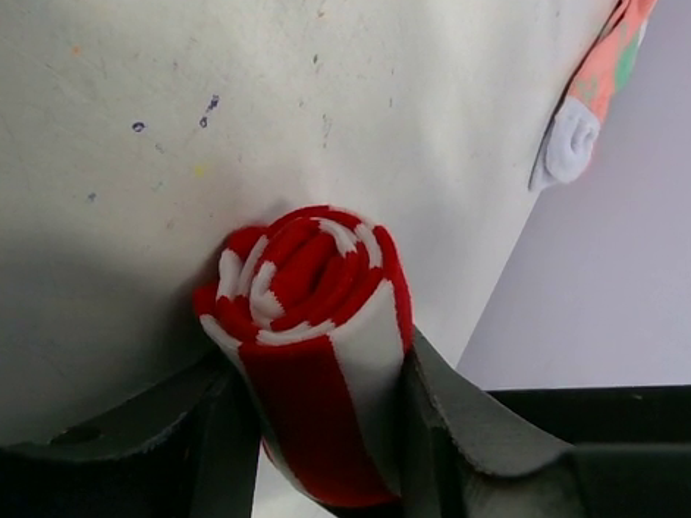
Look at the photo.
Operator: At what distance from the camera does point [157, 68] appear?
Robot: 90 mm from the camera.
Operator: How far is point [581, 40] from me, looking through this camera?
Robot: Looks like 395 mm.
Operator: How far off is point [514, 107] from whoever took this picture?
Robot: I'd estimate 308 mm.
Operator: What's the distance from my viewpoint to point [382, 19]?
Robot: Roughly 144 mm.
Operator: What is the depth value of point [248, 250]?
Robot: Close to 123 mm.
